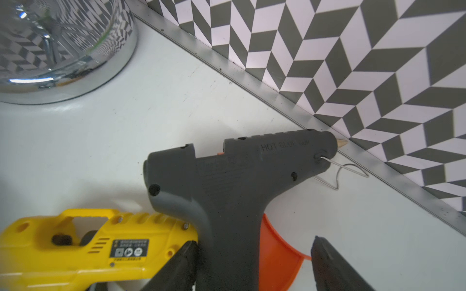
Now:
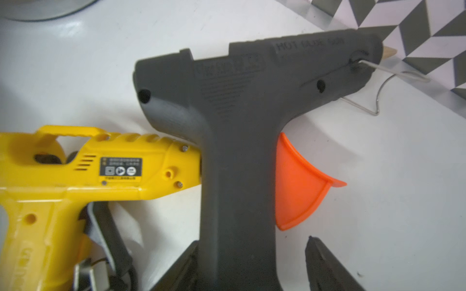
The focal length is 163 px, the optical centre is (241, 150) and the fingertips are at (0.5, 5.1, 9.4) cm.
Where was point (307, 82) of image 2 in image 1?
[284, 174]
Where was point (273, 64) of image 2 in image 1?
[258, 162]
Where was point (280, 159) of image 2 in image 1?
[262, 238]
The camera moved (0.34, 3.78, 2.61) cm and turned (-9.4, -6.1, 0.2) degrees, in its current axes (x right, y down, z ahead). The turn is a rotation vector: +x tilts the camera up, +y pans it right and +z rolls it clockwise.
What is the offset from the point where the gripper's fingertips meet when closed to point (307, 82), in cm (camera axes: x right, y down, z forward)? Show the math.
In image 1: (284, 174)
Lens distortion: small, but non-square pixels can throw off triangulation
Depth by eye ≈ 9.9 cm
Right of the camera ≈ 4.0 cm
Down from the camera ≈ -3.9 cm
From the fingertips = (right, down, depth) - fingertips = (4.0, -3.9, 9.9) - (0.5, 5.1, 9.4) = (3.5, -9.0, 0.5) cm
Would closing now pinch that exact spot? no
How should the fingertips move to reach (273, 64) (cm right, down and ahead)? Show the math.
In image 1: (258, 162)
Lens distortion: small, but non-square pixels can throw off triangulation
Depth by eye ≈ 9.2 cm
Right of the camera ≈ 1.8 cm
Down from the camera ≈ -4.5 cm
From the fingertips = (right, down, depth) - fingertips = (1.8, -4.5, 9.2) - (0.5, 5.1, 9.4) = (1.3, -9.6, -0.2) cm
Would closing now pinch that exact spot? no
